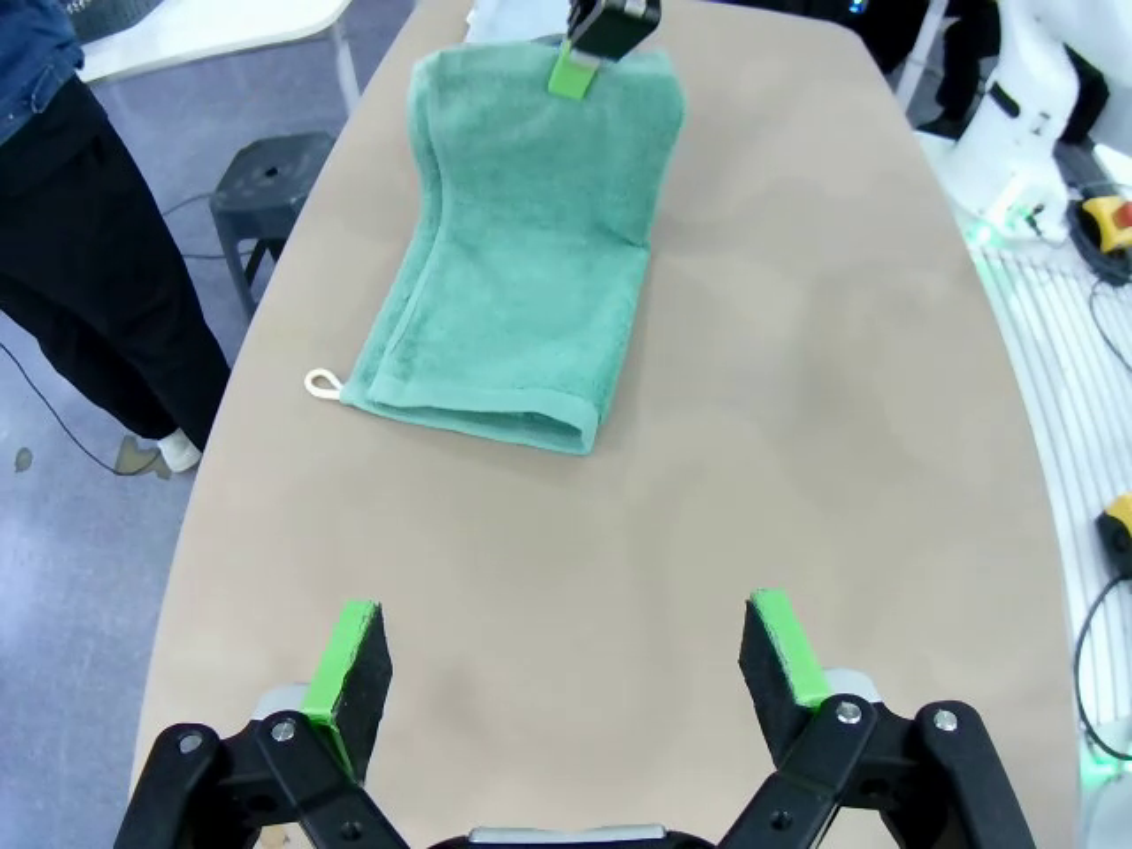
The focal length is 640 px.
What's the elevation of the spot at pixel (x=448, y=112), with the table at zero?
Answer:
12.7 centimetres
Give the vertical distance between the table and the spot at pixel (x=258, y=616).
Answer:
0.0 centimetres
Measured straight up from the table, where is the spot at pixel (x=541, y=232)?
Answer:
2.1 centimetres
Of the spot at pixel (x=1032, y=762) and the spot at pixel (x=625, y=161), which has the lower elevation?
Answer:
the spot at pixel (x=1032, y=762)
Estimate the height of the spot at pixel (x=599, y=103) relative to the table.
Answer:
13.1 centimetres
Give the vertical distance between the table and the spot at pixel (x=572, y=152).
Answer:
9.3 centimetres
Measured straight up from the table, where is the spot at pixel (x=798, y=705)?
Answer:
24.2 centimetres
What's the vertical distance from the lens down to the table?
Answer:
35.1 centimetres
